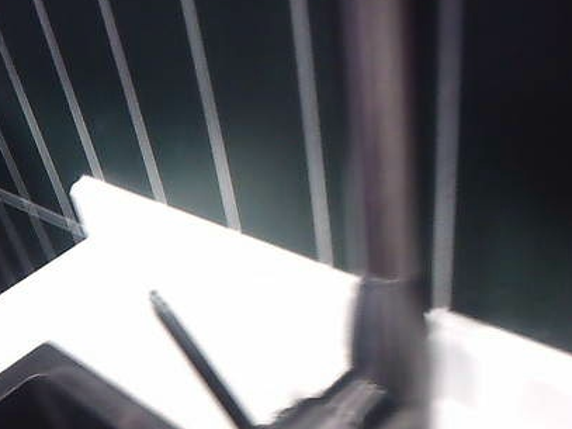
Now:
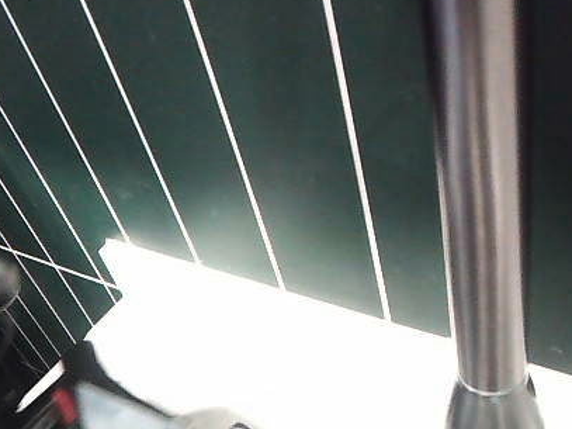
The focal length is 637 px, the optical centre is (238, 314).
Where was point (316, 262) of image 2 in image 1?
[268, 201]
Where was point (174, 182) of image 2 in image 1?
[148, 114]
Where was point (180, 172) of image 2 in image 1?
[154, 103]
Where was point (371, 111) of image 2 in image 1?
[324, 40]
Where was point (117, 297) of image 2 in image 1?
[83, 236]
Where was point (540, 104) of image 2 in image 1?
[465, 35]
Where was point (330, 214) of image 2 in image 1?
[283, 149]
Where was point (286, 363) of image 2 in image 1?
[231, 307]
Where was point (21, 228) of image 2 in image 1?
[4, 165]
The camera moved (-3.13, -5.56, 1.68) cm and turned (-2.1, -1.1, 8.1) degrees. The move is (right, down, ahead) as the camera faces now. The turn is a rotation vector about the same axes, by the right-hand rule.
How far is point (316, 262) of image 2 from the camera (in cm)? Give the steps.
In image 1: (268, 201)
Lens distortion: small
With the camera's turn undone = (268, 201) rotated by (2.1, 1.1, -8.1) degrees = (262, 173)
Shift in y = 173 - 262 = -89 px
Pixels from centre = 173 - 314 = -141 px
Depth = (focal length * move down - pixels from centre * move ahead) / shift = (637 * (-5.56) - (-141) * 1.68) / (-89) = (-3541.72 - (-236.88)) / (-89) = -3304.84 / (-89) = 37.1 cm
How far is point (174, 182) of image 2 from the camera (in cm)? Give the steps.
In image 1: (148, 114)
Lens distortion: small
With the camera's turn undone = (148, 114) rotated by (2.1, 1.1, -8.1) degrees = (130, 103)
Shift in y = 103 - 182 = -79 px
Pixels from centre = 103 - 314 = -211 px
Depth = (focal length * move down - pixels from centre * move ahead) / shift = (637 * (-5.56) - (-211) * 1.68) / (-79) = (-3541.72 - (-354.48)) / (-79) = -3187.24 / (-79) = 40.3 cm
